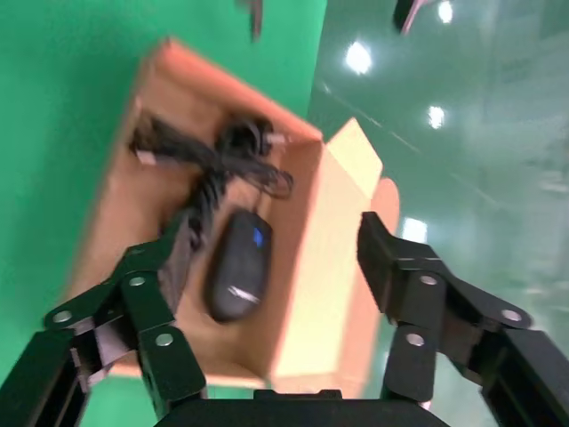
<question>Determine the distance from the black mouse at 237,265 to the spot at 51,101. Report lengths in cm. Digits only.</question>
<answer>20.5</answer>
<question>Calculate the distance from the spot at 267,172 to the spot at 273,350. Report lengths in cm. Digits only.</question>
<answer>16.8</answer>
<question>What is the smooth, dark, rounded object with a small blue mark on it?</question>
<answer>It is a computer mouse.</answer>
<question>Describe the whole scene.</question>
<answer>An open cardboard box sits on a green surface, holding a black computer mouse and some bundled black cables. The black jaws of a gripper reach in from the bottom of the view. To the right is a shiny, darker green floor with bright light reflections.</answer>
<question>camera to the spot at 289,205 distance pls
Report lengths in cm. Digits only.</question>
<answer>38.6</answer>
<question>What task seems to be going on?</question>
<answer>The gripper seems to be putting items into the open container or taking them out of it.</answer>
<question>The spot at 273,350 and the spot at 51,101: which is further from the camera?</question>
<answer>spot at 273,350</answer>
